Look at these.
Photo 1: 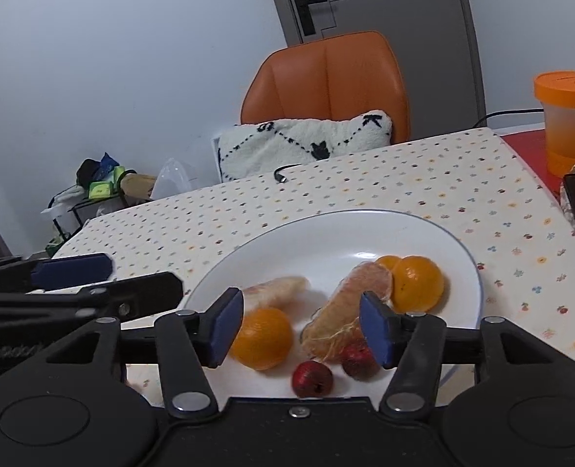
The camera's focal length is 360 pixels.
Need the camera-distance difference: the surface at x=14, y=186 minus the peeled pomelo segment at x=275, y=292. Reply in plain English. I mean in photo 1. 184.0 centimeters farther.
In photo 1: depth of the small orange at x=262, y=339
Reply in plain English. Its depth is about 21.5 centimeters.
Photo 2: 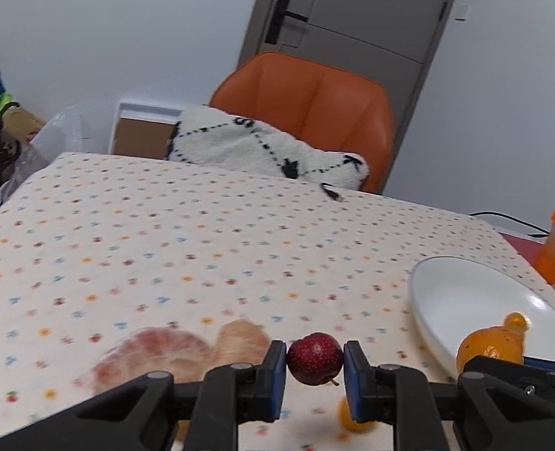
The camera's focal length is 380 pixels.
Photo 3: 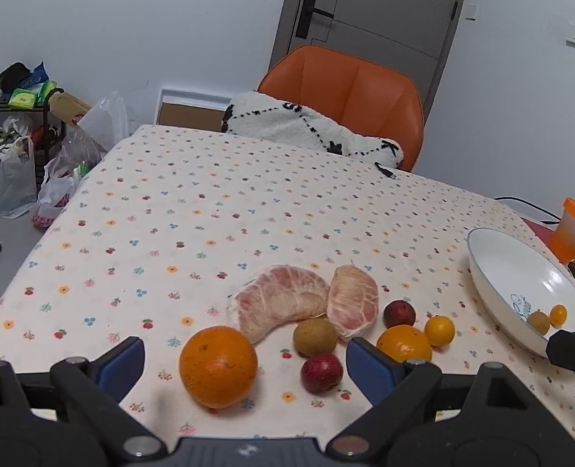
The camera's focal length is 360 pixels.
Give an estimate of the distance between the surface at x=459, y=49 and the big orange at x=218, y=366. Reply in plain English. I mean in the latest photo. ~192.4 centimeters
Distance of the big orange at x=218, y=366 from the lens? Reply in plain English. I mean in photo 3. Estimated at 15.9 centimeters.
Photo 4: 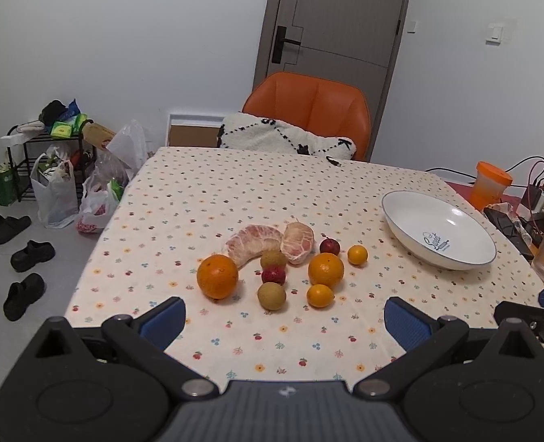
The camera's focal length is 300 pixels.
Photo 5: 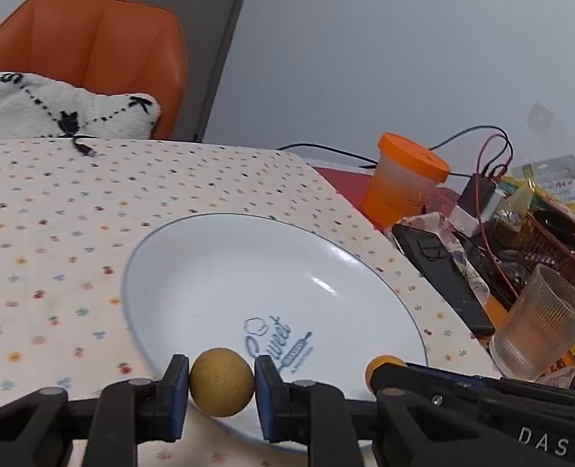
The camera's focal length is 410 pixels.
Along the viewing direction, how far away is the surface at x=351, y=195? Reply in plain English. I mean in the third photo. Depth: 44.8 centimeters.
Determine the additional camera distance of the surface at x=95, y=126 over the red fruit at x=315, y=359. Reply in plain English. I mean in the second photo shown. The surface at x=95, y=126 is farther by 143.5 centimeters.
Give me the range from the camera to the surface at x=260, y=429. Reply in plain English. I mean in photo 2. The depth is 19.8 centimeters.
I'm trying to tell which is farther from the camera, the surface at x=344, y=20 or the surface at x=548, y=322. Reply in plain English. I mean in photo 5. The surface at x=344, y=20 is further away.
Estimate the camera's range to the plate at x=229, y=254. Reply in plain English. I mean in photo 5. About 31.0 centimeters from the camera.
